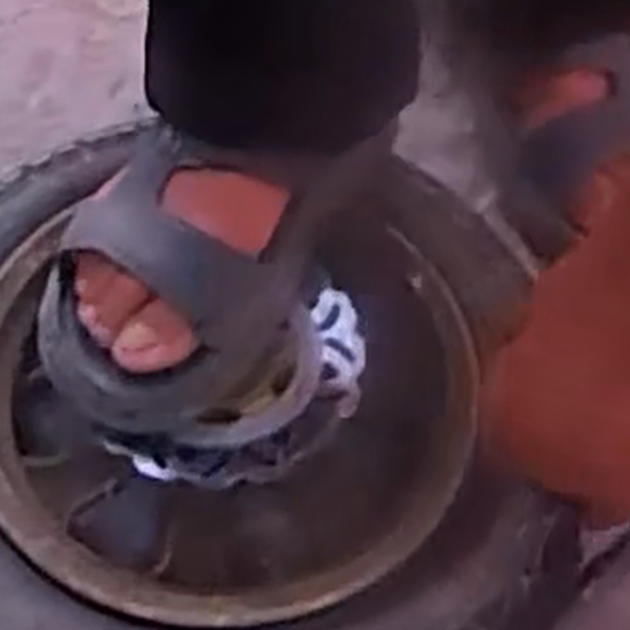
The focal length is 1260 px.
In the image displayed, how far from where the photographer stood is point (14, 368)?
0.678m

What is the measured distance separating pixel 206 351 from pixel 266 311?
0.044 metres

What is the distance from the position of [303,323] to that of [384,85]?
0.145 meters

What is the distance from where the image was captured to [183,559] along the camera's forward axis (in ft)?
2.247

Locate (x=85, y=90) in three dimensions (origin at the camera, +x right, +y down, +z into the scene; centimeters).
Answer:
(-15.9, -15.6, 85.9)

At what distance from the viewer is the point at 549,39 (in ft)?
2.696

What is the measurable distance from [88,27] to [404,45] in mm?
283

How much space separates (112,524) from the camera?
679 millimetres

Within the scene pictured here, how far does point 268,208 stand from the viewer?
644 millimetres

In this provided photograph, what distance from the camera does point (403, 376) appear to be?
2.378ft

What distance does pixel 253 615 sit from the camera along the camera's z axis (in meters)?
0.590

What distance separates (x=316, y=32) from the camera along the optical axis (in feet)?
2.223

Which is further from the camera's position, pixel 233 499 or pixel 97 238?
pixel 233 499

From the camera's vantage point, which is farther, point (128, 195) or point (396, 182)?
point (396, 182)

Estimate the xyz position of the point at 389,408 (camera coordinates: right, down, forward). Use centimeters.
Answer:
(4.1, 5.2, 71.8)

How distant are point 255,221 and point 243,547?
185mm

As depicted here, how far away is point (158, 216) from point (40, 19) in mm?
322

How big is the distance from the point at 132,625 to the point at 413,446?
19.5cm

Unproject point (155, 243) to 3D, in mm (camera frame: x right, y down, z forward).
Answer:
(-80, -36, 627)

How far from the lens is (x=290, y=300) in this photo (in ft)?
2.193
